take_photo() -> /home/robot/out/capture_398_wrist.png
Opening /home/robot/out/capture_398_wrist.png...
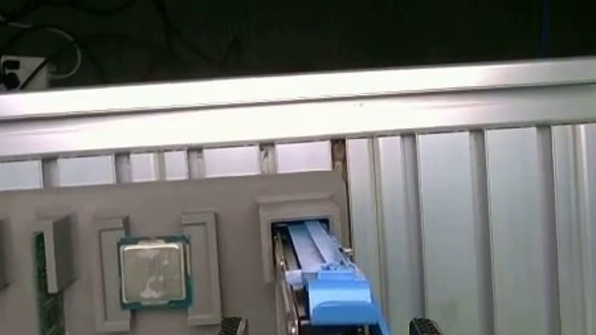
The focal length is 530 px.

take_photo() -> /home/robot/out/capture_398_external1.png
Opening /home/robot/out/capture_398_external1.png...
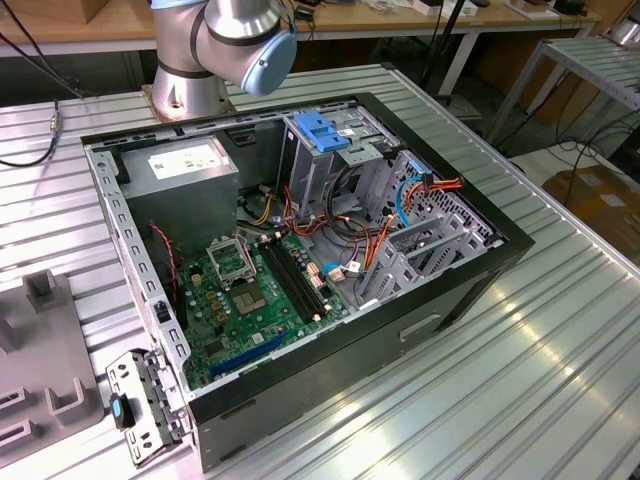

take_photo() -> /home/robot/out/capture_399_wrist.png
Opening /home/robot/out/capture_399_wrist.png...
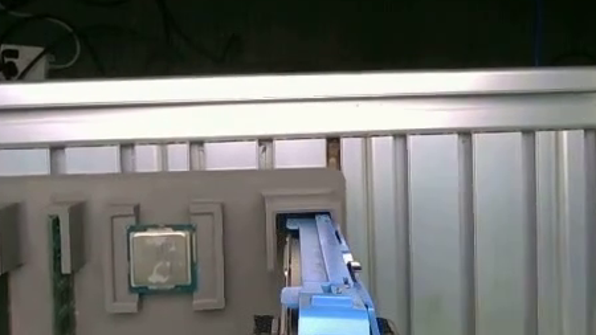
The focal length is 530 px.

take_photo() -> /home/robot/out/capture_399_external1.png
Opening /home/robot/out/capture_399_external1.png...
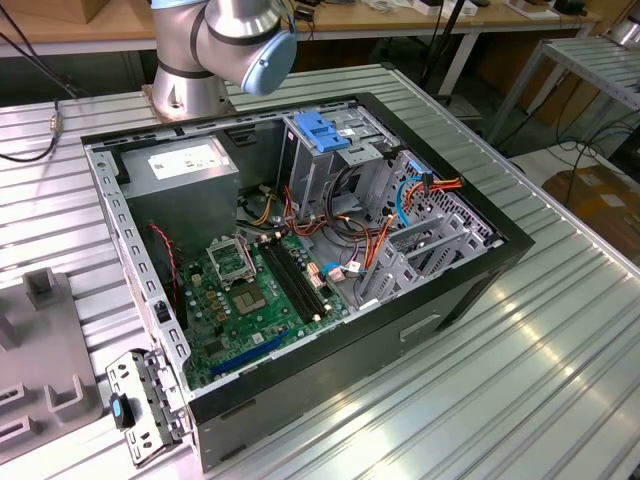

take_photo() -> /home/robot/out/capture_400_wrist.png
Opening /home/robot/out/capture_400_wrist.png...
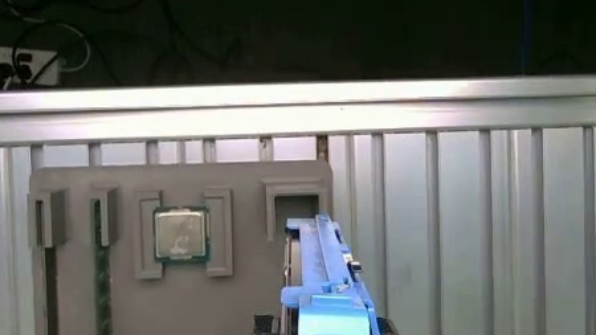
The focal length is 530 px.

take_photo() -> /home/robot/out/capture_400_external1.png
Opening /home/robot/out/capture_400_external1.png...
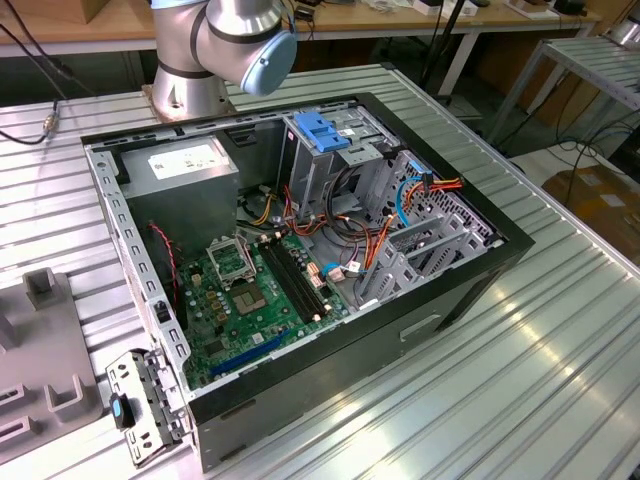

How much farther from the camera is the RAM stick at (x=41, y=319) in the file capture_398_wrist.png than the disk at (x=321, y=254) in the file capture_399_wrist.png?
5.9 cm
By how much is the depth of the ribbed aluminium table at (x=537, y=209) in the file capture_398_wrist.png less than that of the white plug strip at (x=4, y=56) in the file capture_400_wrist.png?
84.1 cm
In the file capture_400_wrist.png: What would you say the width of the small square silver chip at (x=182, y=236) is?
~3.3 cm
